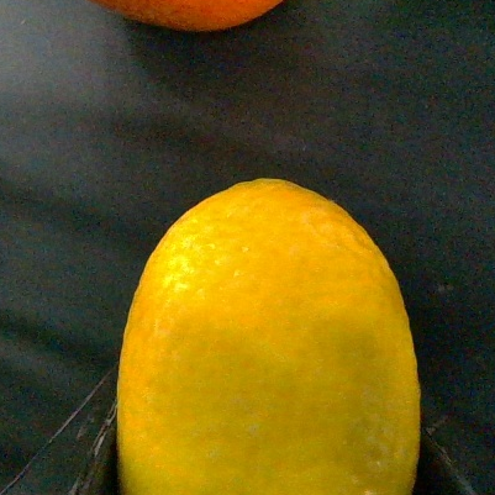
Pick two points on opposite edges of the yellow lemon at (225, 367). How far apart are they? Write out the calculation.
Physical span ≈ 4.5 cm
Edge pixels: (119, 367), (416, 367)
Span in pixels = 416 - 119 = 297 px
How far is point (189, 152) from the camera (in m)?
0.155
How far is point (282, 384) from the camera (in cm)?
6.6
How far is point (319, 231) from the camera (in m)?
0.074
